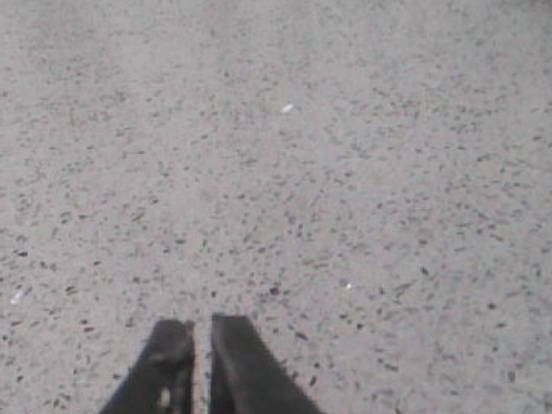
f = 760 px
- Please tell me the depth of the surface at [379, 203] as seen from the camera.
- About 8.8 in
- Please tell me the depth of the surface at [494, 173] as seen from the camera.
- About 9.2 in
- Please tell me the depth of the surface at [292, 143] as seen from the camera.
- About 10.0 in
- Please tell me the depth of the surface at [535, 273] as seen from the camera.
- About 7.8 in
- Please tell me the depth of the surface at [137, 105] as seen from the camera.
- About 11.2 in
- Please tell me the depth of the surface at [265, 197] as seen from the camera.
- About 9.1 in
